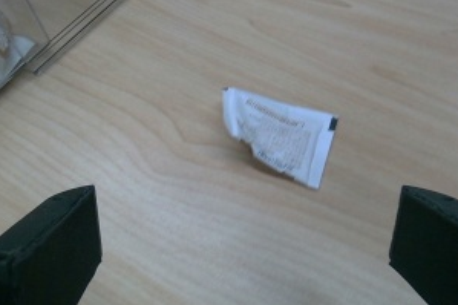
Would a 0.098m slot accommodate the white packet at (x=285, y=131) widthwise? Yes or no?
Yes

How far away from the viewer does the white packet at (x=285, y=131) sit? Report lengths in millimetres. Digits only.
183

